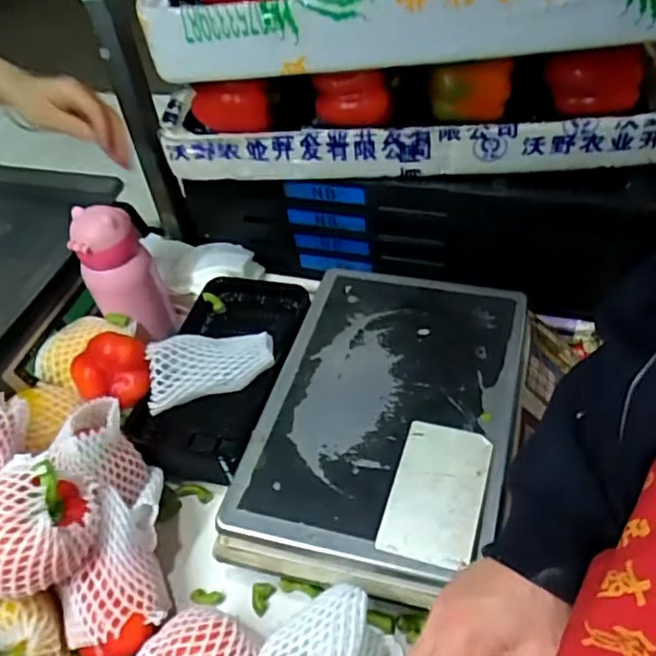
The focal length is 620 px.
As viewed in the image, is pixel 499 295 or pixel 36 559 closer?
pixel 36 559

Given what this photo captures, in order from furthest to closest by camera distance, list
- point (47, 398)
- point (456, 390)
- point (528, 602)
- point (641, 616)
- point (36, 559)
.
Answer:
point (47, 398) > point (456, 390) > point (36, 559) > point (528, 602) > point (641, 616)

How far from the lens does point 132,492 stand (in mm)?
594

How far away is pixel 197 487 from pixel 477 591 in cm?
36.6

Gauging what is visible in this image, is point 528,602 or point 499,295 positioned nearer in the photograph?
point 528,602

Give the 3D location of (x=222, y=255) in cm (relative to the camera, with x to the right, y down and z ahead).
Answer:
(-13.6, -9.3, 82.2)

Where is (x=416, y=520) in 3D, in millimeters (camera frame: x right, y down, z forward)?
(72, 157, 498)

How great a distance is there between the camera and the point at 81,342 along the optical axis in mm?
705

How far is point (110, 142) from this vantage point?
2.219 ft

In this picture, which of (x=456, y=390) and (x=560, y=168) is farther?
(x=560, y=168)

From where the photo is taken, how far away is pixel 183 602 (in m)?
0.579

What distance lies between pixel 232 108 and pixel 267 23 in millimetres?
131

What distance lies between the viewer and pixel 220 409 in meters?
0.667

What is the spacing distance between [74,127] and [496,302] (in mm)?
479

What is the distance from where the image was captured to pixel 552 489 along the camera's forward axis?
1.278ft

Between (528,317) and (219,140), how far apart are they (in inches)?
15.29

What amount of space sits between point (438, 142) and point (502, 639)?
19.37 inches

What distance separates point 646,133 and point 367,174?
0.296m

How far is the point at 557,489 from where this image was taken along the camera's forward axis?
0.388m

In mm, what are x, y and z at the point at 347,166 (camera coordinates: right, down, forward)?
(23, -179, 704)

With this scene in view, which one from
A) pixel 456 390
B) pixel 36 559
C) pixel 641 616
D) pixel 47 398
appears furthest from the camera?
pixel 47 398

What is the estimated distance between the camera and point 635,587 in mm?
277

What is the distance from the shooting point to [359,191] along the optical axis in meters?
0.725
